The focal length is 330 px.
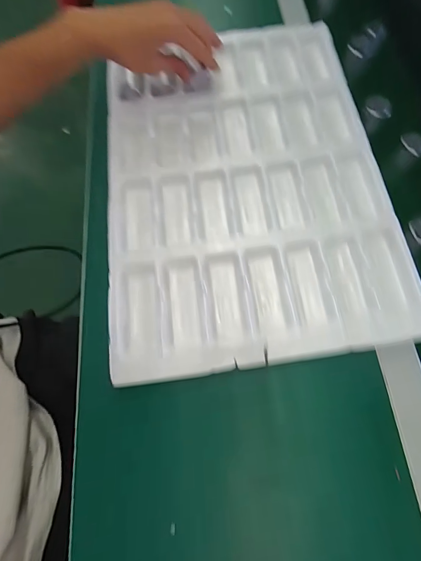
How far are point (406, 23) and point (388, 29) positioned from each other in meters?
0.05

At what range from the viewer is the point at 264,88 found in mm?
412

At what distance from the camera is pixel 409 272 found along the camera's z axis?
0.34 meters

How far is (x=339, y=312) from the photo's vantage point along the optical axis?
1.096 feet

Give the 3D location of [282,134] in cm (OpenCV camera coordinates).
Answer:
(9.7, -19.7, 40.8)

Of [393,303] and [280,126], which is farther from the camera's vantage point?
[280,126]

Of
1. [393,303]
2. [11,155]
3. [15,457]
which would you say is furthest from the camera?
[11,155]

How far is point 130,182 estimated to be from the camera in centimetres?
39.0

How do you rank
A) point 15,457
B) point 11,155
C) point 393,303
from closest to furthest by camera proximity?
point 393,303 < point 15,457 < point 11,155

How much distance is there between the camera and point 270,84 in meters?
0.41

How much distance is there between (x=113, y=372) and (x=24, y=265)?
335 mm

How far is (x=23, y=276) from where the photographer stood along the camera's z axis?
588 millimetres

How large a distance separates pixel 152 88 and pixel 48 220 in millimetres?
1138

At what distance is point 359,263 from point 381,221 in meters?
0.06

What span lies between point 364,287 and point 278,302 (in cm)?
9.5

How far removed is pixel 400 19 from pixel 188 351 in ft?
3.79

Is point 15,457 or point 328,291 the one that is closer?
point 328,291

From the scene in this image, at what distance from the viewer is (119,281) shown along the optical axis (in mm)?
366

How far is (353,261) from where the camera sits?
13.66 inches

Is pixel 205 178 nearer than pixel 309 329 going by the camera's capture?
No

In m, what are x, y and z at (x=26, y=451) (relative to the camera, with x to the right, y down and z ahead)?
(-0.186, 0.171, 0.391)

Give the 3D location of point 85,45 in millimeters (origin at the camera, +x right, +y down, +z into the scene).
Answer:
(-135, -258, 345)

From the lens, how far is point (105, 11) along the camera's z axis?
0.32 metres
